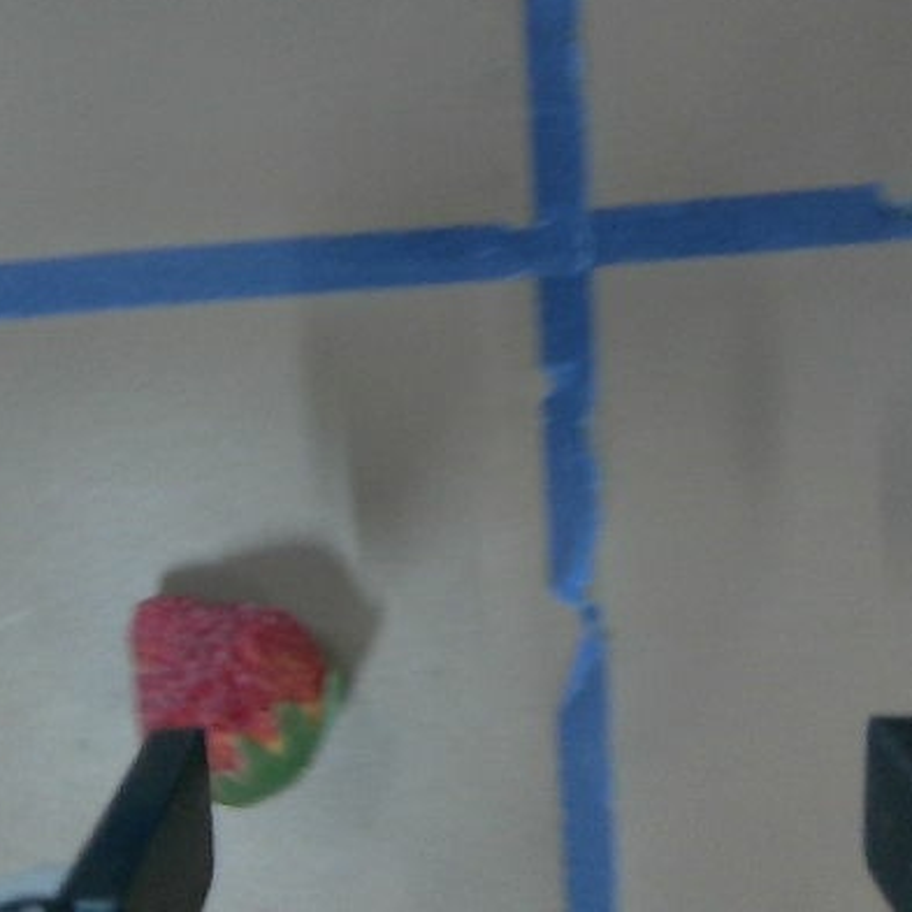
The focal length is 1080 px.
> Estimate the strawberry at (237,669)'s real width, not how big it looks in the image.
3.2 cm
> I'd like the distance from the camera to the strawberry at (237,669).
16.8 cm
